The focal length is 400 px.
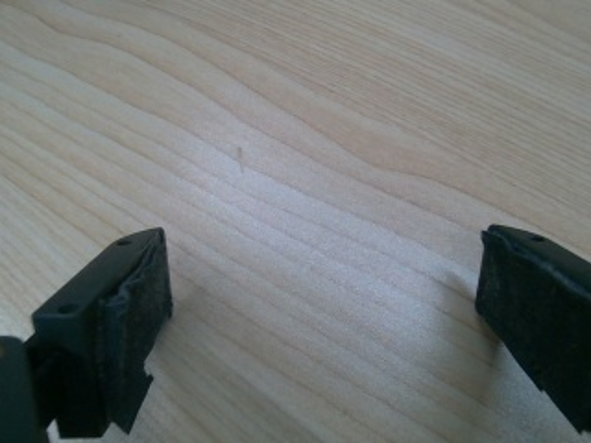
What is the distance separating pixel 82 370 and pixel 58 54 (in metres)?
0.13

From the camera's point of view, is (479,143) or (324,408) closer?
(324,408)

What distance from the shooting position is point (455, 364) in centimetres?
9.7

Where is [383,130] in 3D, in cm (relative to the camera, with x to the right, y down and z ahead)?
(2.9, -3.0, 13.2)

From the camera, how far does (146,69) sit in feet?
0.47

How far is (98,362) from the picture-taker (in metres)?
0.06

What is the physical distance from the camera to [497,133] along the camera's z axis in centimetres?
13.2

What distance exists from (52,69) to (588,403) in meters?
0.18

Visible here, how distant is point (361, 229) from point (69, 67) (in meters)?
0.12

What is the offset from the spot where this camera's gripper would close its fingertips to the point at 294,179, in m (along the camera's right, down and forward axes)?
(-0.007, -0.021, 0.009)

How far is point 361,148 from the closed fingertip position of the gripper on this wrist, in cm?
3.8

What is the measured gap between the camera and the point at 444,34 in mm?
155

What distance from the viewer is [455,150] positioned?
128 millimetres

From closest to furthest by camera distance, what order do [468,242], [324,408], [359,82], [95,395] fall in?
[95,395], [324,408], [468,242], [359,82]

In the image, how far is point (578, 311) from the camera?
2.51 inches

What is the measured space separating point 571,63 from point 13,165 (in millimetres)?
196

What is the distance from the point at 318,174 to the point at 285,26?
0.07 m

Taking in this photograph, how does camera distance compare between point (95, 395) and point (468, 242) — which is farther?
point (468, 242)

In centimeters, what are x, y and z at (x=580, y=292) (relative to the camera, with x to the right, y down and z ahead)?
(4.5, 1.1, 6.4)

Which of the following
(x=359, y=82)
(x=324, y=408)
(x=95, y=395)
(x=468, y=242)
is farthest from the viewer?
(x=359, y=82)

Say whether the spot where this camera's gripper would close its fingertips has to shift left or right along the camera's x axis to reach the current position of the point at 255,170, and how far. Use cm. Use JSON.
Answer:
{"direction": "left", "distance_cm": 1.9}

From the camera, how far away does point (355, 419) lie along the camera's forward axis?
9.1cm

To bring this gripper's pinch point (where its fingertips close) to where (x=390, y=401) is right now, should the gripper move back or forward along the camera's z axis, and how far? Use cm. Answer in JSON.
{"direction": "back", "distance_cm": 2.0}

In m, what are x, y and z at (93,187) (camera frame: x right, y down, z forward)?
(-0.060, -0.010, 0.118)

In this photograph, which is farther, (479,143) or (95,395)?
(479,143)

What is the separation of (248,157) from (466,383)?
0.09 m

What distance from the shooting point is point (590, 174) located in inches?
4.99
